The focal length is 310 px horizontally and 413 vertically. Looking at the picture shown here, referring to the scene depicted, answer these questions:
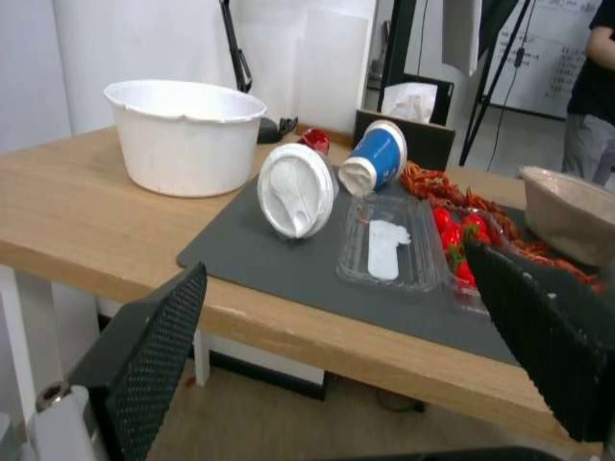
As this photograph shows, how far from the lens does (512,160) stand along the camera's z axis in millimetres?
2638

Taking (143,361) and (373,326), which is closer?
(143,361)

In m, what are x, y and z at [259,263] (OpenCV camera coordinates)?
(-0.051, 0.023, 0.339)

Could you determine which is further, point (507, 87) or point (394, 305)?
point (507, 87)

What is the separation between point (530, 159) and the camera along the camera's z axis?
8.544 ft

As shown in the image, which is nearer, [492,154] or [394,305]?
[394,305]

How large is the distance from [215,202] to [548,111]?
9.013 ft

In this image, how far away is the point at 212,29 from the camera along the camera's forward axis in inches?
33.57

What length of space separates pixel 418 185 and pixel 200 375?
960 millimetres

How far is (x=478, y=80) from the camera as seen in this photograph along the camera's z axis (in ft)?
7.829

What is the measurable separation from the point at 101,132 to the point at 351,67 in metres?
0.565

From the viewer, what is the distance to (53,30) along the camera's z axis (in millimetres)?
880

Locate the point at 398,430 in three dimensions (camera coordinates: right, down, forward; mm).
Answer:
(331, 533, 1129)

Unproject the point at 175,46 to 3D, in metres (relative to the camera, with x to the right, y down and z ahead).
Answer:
(-0.378, -0.406, 0.887)

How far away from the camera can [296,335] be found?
0.266m

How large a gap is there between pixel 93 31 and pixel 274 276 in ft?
3.220

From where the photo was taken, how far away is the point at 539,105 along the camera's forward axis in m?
2.296

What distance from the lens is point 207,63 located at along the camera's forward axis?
34.84 inches

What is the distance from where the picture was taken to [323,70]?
0.786 metres

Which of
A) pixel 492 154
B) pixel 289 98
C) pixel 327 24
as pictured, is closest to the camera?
pixel 327 24

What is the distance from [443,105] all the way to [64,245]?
2.663 metres

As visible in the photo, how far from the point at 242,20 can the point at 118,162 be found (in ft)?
1.606

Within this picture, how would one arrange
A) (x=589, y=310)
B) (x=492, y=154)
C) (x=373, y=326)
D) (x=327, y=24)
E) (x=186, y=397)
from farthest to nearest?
(x=492, y=154) > (x=186, y=397) > (x=327, y=24) > (x=373, y=326) > (x=589, y=310)
